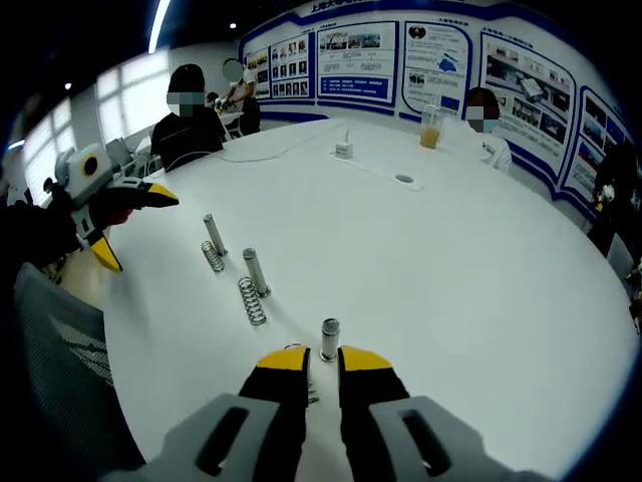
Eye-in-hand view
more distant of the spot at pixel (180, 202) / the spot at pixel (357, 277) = spot at pixel (180, 202)
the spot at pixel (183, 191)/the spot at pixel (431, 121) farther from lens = spot at pixel (431, 121)
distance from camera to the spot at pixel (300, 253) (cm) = 25.2
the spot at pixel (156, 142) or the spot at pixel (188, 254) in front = spot at pixel (188, 254)
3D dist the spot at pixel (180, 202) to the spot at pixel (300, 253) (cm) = 31.4
